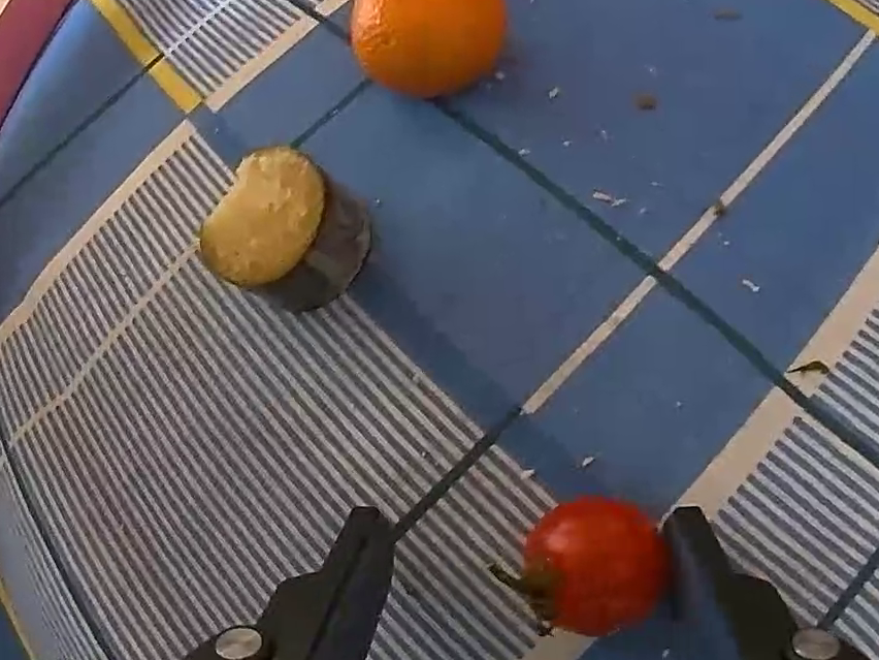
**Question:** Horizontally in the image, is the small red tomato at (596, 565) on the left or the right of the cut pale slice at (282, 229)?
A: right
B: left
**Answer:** A

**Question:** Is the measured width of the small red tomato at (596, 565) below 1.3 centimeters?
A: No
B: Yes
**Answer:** A

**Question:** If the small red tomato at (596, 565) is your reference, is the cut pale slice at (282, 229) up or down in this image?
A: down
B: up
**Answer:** B

